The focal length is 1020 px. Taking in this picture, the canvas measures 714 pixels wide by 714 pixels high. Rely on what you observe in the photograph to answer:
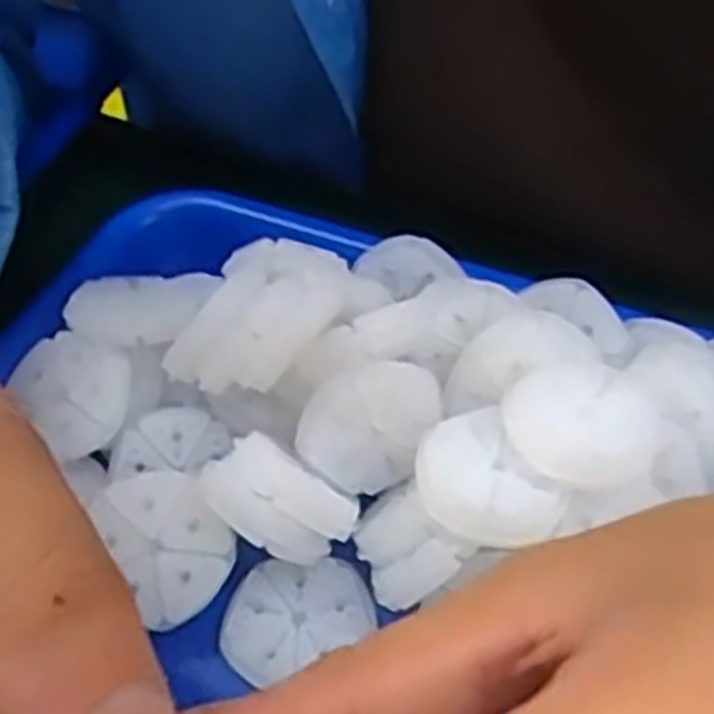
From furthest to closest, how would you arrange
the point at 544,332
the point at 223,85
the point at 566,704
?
1. the point at 223,85
2. the point at 544,332
3. the point at 566,704

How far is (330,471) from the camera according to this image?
26.6 cm

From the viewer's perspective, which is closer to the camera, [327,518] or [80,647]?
[80,647]

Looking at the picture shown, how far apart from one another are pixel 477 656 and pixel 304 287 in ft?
0.429

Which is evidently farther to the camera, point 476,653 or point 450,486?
point 450,486

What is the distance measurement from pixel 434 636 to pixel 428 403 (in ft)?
0.357

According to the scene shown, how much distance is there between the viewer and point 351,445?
26.4cm

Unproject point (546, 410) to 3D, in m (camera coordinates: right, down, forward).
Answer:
(0.046, 0.013, 0.248)

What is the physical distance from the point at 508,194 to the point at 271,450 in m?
0.119

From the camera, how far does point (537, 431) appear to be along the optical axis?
9.59 inches

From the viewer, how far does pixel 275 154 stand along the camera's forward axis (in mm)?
387

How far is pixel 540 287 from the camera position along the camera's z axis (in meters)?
0.286

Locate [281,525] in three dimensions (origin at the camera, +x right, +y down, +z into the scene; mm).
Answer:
(-19, 42, 252)

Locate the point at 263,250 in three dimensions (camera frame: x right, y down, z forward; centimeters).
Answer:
(-2.7, -3.1, 29.6)

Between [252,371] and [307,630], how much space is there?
0.221ft

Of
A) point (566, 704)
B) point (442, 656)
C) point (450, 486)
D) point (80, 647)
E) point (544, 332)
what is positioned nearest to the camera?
point (566, 704)

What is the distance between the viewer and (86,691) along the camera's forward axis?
0.440 ft

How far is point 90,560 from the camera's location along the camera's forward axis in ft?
0.475

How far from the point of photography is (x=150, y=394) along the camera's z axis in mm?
298

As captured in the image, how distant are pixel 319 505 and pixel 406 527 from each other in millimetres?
24

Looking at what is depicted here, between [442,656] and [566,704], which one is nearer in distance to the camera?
[566,704]

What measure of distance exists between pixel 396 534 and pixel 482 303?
69 millimetres

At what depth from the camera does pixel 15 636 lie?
5.41 inches
